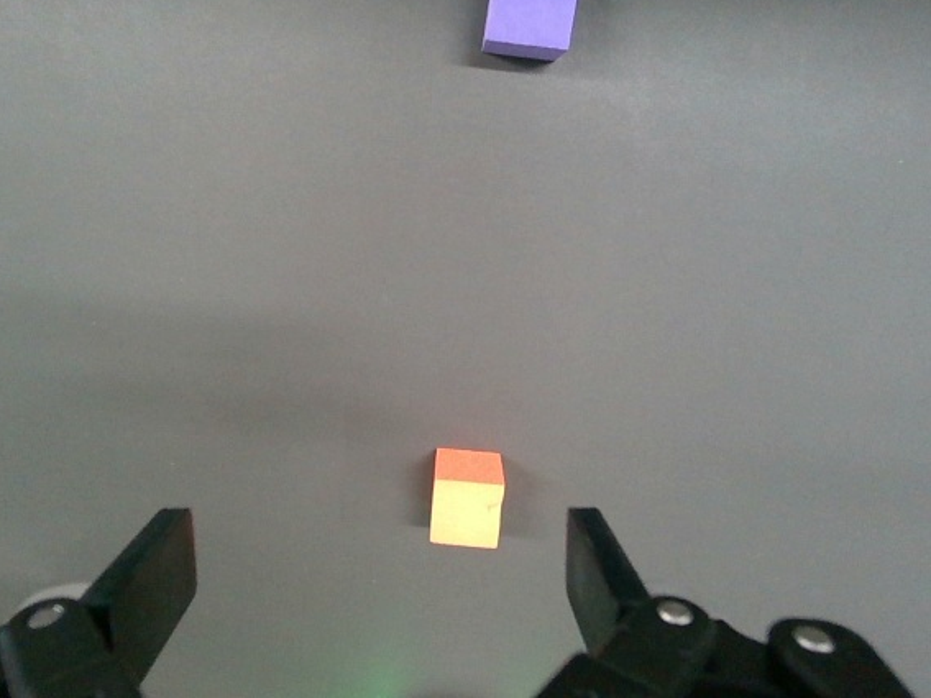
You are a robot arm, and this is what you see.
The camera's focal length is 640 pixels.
Measured across, the orange block at column 467, row 500 comes to 61 millimetres.
The orange block at column 467, row 500 has a depth from the camera of 550 millimetres.
The Euclidean distance from the orange block at column 467, row 500 to the purple block at column 532, row 7 measures 399 millimetres.
